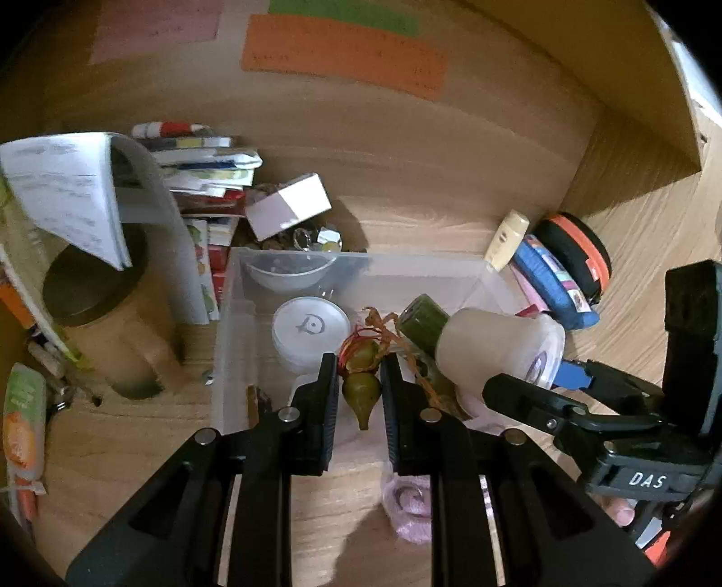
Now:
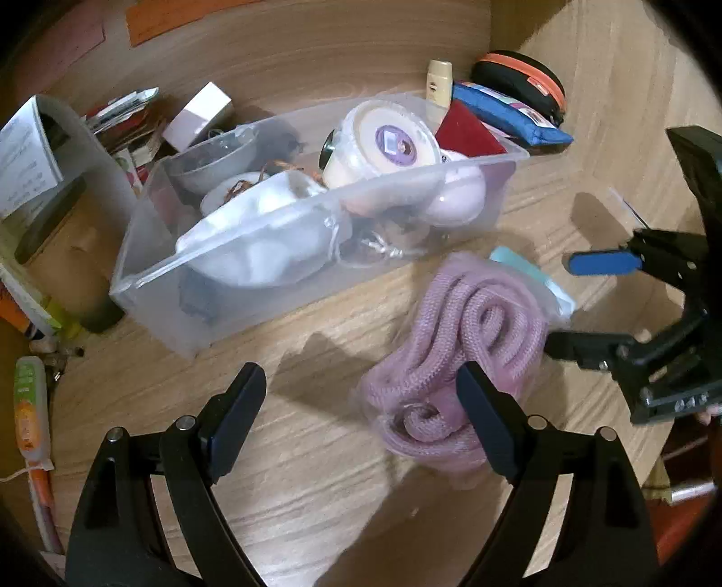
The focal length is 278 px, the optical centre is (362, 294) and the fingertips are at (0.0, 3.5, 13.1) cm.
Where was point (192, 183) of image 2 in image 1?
[265, 281]
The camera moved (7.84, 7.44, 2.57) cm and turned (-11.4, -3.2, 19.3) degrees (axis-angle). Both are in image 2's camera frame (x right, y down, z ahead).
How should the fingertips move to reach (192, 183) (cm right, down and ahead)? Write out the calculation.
Same point in image 1: (265, 281)
Lens distortion: too large to triangulate
Depth by eye ~ 20.8 cm
Right of the camera ~ -15.7 cm
Down from the camera ~ -10.2 cm
Offset = (right, down, depth) - fingertips = (-15.7, -10.2, 20.8) - (0.0, 3.5, 13.1) = (-15.7, -13.7, 7.7) cm
If I closed now, would that point be between the fingertips? no
